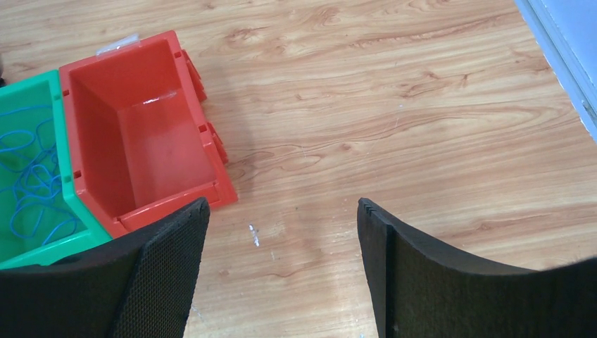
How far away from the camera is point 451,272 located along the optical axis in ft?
0.201

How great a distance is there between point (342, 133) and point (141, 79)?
23.3 centimetres

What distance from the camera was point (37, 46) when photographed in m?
0.411

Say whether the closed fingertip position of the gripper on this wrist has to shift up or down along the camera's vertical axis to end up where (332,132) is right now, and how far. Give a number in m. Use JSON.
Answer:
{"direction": "up", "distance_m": 0.059}

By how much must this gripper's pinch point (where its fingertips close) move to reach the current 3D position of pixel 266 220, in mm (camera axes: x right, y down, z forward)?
(-24, 35, 165)

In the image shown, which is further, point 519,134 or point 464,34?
point 464,34

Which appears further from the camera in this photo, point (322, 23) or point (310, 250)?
point (322, 23)

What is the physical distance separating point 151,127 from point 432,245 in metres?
0.347

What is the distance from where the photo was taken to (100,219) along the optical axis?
265 millimetres

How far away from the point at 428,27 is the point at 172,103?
33.6 centimetres

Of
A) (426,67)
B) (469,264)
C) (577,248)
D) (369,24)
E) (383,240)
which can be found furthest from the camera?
(369,24)

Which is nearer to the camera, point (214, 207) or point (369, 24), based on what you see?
point (214, 207)

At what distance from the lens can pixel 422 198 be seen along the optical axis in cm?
31.2

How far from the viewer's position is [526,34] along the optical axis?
0.372 meters

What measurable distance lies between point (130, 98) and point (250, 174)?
0.172m

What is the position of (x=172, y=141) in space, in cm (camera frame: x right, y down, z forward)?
(-14.3, -3.0, 34.9)

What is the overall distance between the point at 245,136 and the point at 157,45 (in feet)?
0.422

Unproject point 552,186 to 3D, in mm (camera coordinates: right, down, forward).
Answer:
(264, 20, 308)

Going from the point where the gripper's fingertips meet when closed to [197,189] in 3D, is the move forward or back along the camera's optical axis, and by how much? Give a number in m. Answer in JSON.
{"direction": "forward", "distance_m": 0.134}

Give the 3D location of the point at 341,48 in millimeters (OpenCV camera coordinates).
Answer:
(57, -149, 381)

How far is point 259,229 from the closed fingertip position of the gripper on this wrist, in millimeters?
171

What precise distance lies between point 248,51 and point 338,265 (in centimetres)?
28.0

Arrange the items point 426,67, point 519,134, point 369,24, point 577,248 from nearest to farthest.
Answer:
point 577,248 < point 519,134 < point 426,67 < point 369,24

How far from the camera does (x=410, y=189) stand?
316 millimetres

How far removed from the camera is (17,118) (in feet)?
1.034

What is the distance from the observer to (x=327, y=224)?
0.309m

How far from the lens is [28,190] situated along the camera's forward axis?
334 mm
